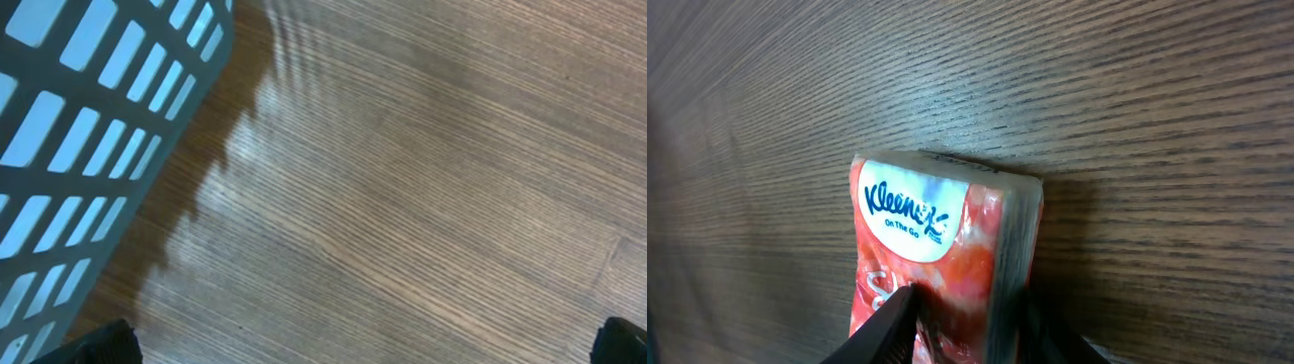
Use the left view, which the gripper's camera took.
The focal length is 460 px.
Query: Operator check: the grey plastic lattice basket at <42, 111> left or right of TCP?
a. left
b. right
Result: a
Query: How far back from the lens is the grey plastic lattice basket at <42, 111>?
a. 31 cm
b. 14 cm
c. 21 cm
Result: b
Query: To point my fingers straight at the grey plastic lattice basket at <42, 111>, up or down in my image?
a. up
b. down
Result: a
